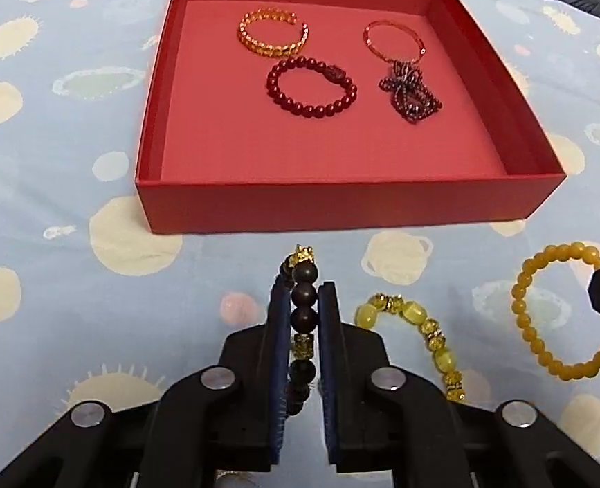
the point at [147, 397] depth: 0.184 metres
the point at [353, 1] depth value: 0.346 metres
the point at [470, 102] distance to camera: 0.310 metres
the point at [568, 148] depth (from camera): 0.306 metres
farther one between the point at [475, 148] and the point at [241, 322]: the point at [475, 148]
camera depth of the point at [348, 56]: 0.316 metres
